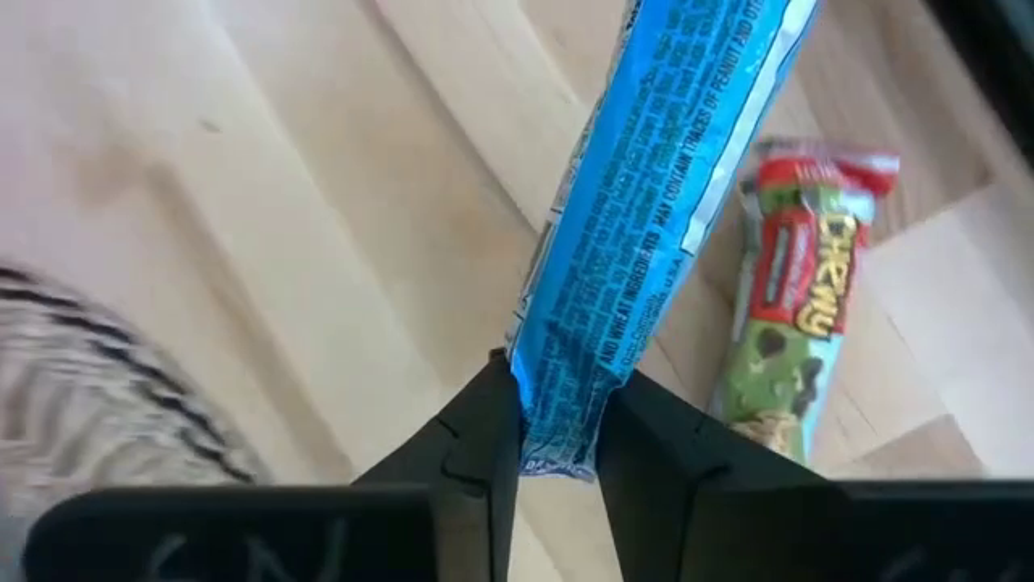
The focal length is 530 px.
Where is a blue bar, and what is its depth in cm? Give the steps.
Location: (664, 194)
Edge pixels: (561, 185), (698, 251)
Apparent size = √((698 − 561)² + (251 − 185)²) = 152 px
Actual size ≈ 2.5 cm
Depth = focal length × actual size ÷ apparent size = 530 × 2.5 ÷ 152 = 8.7 cm
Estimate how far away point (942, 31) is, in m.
0.147
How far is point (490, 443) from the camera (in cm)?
6.7
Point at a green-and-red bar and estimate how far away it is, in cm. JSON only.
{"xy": [794, 299], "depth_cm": 13.5}
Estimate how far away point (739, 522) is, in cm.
5.2
